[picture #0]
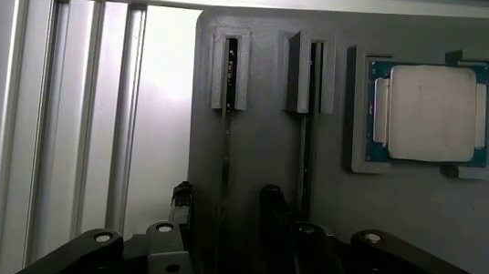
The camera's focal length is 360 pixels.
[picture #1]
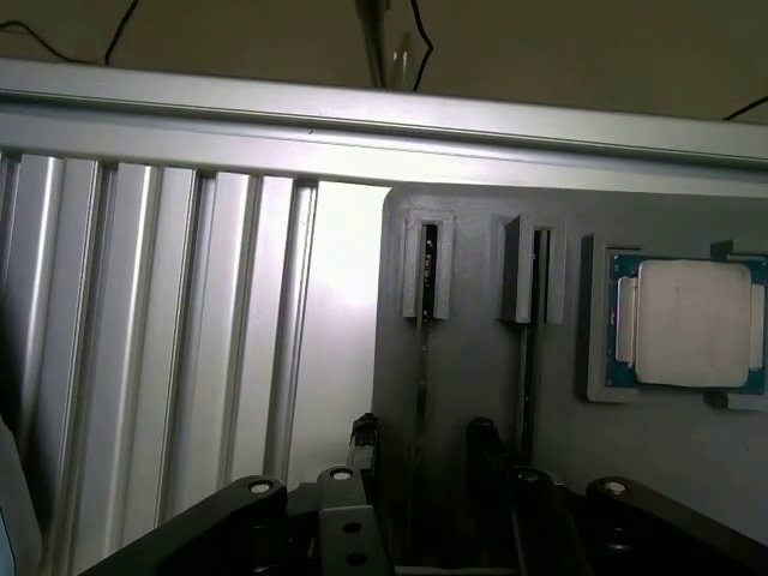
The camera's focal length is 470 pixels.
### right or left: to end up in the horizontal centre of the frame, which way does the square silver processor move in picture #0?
left

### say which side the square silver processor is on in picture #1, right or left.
right

